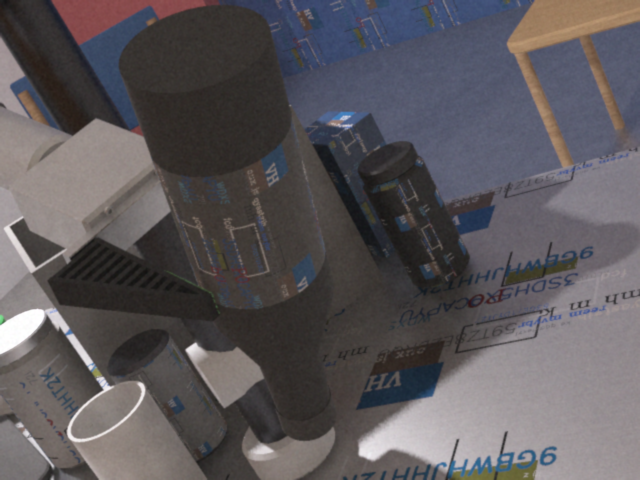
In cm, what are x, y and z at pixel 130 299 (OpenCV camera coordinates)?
(-8.5, 2.7, 48.3)

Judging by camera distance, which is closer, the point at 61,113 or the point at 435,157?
the point at 61,113

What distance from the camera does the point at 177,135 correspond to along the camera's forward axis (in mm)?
404

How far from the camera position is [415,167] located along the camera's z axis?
1039 millimetres

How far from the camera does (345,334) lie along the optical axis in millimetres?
1094

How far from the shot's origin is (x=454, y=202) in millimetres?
1235

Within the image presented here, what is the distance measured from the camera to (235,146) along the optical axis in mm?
408

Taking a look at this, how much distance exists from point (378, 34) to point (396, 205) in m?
3.608

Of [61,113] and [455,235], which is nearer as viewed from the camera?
[61,113]

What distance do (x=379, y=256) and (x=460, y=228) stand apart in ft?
0.322

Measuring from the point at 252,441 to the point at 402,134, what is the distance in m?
2.749

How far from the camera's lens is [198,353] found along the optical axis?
884 millimetres

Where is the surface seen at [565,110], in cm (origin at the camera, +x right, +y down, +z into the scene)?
(72.5, -38.2, 316.4)

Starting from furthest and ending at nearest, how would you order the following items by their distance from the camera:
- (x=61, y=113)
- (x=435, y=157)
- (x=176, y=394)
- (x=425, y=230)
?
(x=435, y=157), (x=425, y=230), (x=176, y=394), (x=61, y=113)

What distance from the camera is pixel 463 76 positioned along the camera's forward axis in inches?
150.18

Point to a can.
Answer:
(171, 389)

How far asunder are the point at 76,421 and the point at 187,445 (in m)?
0.110

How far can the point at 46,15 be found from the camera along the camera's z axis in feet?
2.523
